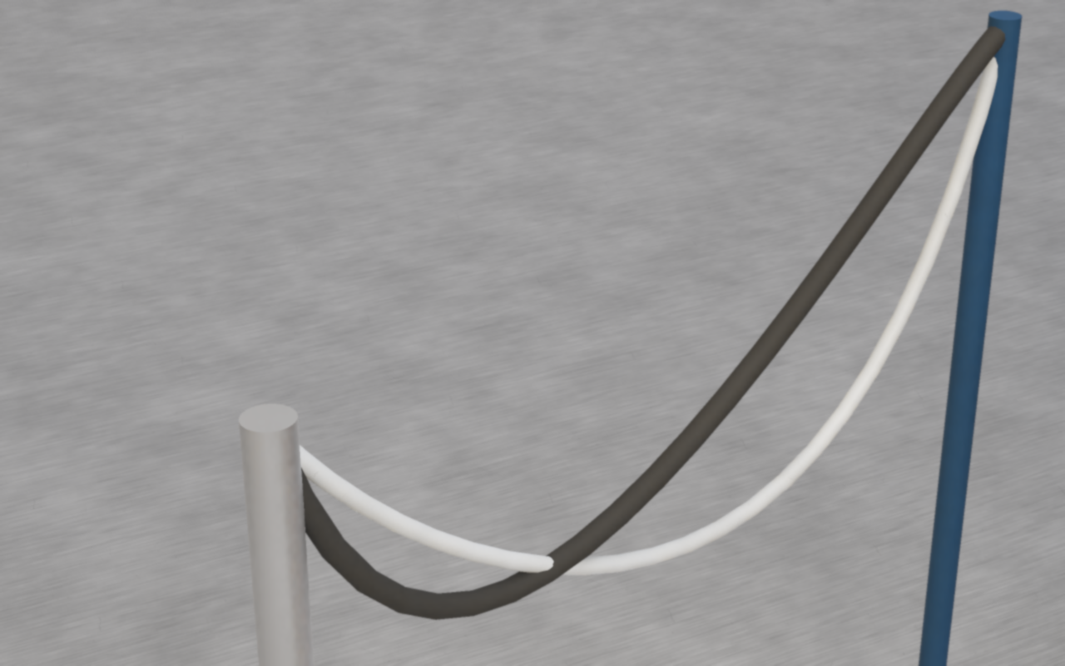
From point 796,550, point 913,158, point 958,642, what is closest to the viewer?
point 913,158

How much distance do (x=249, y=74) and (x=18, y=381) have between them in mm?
716

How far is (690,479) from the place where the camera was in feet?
4.278

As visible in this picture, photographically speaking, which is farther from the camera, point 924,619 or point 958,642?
point 958,642

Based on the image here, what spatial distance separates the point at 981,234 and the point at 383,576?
1.138 ft

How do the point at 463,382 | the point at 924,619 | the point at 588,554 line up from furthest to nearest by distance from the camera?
1. the point at 463,382
2. the point at 924,619
3. the point at 588,554

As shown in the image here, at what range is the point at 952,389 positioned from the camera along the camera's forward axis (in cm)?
91.5

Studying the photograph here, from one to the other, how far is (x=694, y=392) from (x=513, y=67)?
76.4 cm

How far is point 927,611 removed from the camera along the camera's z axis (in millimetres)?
973

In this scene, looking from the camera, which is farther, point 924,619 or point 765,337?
point 924,619

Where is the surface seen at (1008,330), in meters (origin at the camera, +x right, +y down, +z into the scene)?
(0.377, -0.002, 1.507)

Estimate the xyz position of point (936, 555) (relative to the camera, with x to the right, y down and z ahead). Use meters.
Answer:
(0.203, 0.112, 0.956)

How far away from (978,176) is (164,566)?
1.965 feet

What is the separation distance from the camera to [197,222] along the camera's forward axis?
1706 mm

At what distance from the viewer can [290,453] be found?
627 millimetres

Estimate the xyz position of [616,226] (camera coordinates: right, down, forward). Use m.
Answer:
(0.075, -0.095, 1.695)

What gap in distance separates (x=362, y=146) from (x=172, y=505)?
0.675 metres

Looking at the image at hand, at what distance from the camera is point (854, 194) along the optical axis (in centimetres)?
176.1

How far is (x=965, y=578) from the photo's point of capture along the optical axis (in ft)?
3.924

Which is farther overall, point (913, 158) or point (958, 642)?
point (958, 642)

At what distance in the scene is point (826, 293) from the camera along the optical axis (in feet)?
5.151

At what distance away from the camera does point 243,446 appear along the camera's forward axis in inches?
24.69
